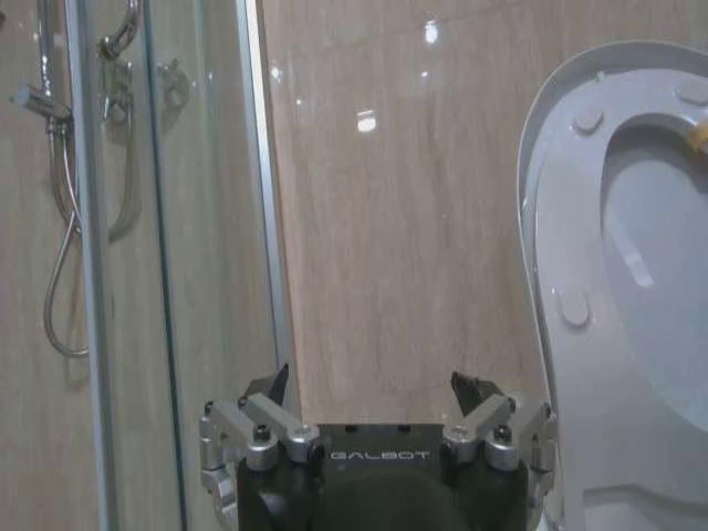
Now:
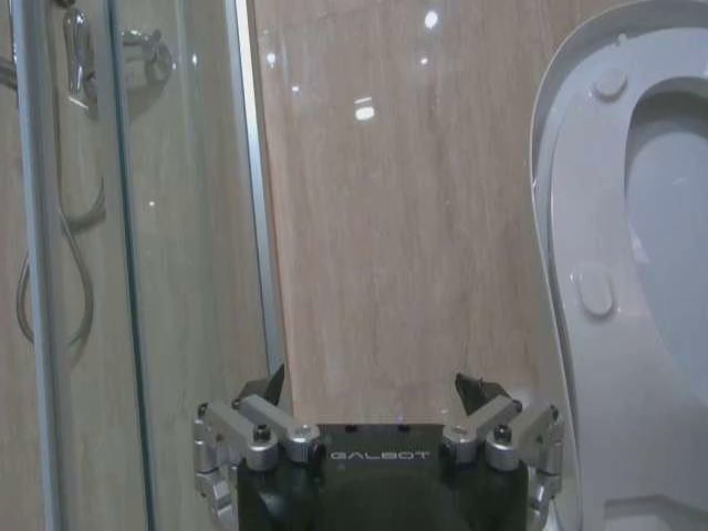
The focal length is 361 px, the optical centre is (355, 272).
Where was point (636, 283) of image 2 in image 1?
[610, 297]
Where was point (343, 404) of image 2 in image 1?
[348, 408]
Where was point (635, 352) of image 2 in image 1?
[608, 358]
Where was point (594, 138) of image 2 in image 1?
[575, 167]
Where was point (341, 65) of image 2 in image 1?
[346, 91]
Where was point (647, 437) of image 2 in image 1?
[619, 433]
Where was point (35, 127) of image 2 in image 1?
[90, 166]
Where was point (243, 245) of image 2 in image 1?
[255, 259]
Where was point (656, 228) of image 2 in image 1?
[632, 247]
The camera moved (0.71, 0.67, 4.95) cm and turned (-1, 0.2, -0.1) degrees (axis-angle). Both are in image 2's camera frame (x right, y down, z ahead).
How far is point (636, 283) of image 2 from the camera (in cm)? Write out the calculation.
In image 1: (610, 297)
Lens distortion: small
Without the rotation = (610, 297) rotated by (1, -0.2, 0.1) degrees = (608, 291)
Disparity in x = 608 − 636 = -28 px
Pixels from centre = 608 − 355 = 253 px
Depth = (focal length × move right − pixels from centre × move ahead) / disparity = (361 × 0.71 − 253 × 4.95) / (-28) = (256.31 − 1252.35) / (-28) = -996.04 / (-28) = 35.6 cm
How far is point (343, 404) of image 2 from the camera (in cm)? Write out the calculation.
In image 1: (348, 408)
Lens distortion: small, but non-square pixels can throw off triangulation
Estimated depth ≈ 69.3 cm
